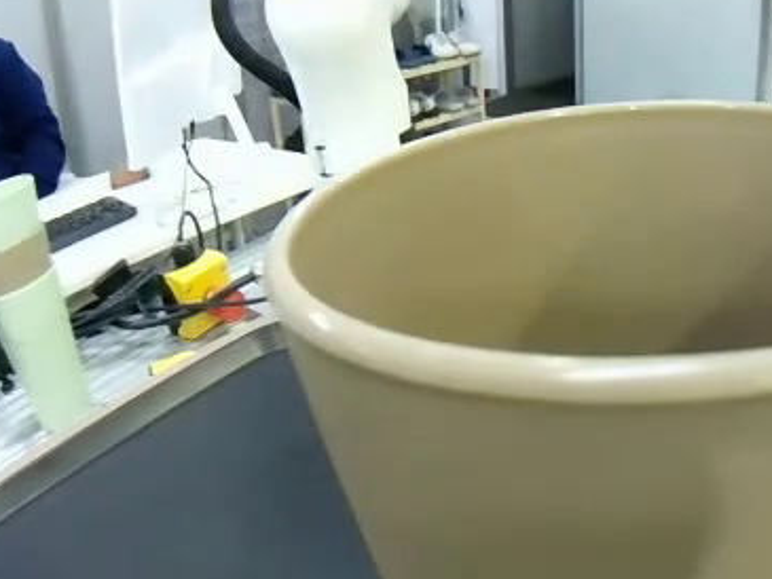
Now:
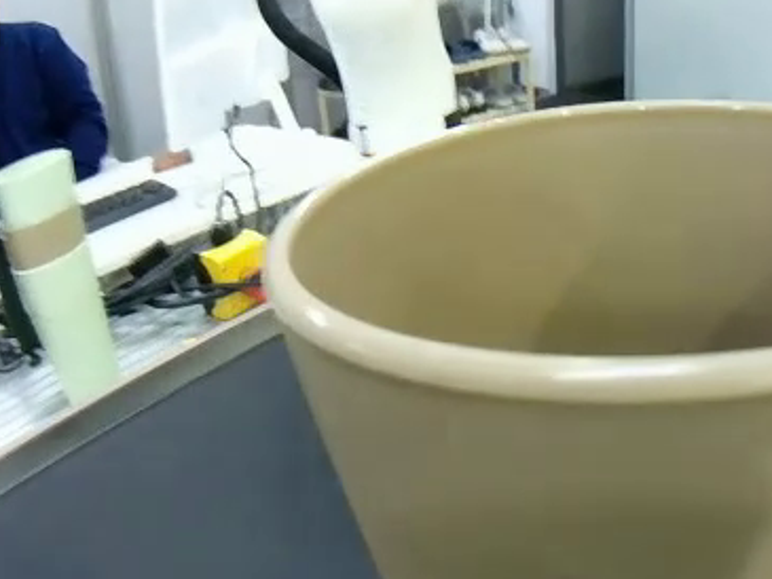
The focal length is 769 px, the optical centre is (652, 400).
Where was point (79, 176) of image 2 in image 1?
[40, 196]
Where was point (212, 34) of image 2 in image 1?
[168, 52]
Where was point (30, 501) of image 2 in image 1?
[22, 531]
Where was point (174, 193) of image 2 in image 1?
[134, 211]
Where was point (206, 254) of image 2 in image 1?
[170, 275]
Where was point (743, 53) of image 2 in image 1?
[692, 53]
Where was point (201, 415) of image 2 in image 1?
[183, 442]
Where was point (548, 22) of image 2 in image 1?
[498, 23]
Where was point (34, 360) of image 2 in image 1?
[7, 385]
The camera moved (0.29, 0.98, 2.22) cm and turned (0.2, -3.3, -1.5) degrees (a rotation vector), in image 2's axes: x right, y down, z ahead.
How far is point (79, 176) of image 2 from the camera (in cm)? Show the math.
Same point in image 1: (40, 196)
Lens distortion: too large to triangulate
Depth by eye ≈ 129.4 cm
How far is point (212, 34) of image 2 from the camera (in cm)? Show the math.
Same point in image 1: (168, 52)
Lens distortion: too large to triangulate
Depth by eye ≈ 86.4 cm
